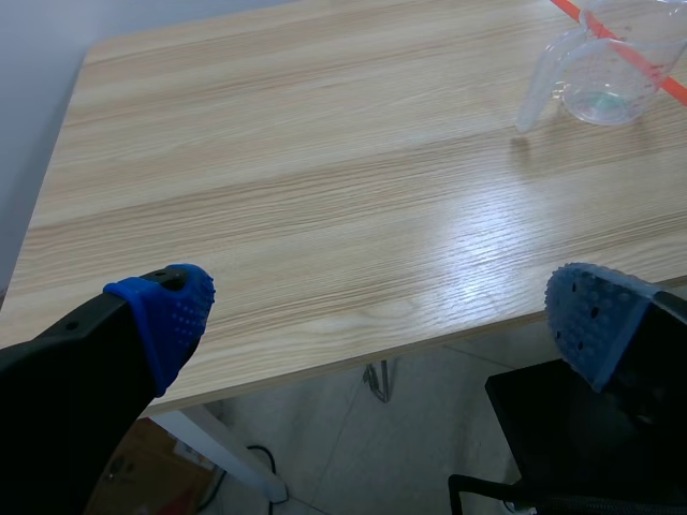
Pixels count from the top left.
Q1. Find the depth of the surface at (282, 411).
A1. Approximately 1092 millimetres.

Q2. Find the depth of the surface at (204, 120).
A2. Approximately 475 millimetres.

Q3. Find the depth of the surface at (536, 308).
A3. Approximately 302 millimetres.

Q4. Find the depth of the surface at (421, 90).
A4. Approximately 472 millimetres.

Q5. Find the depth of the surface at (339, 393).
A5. Approximately 1105 millimetres.

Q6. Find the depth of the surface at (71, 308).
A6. Approximately 339 millimetres.

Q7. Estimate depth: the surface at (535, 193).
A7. Approximately 367 millimetres.

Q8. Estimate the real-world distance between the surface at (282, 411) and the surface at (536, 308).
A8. Approximately 916 millimetres.

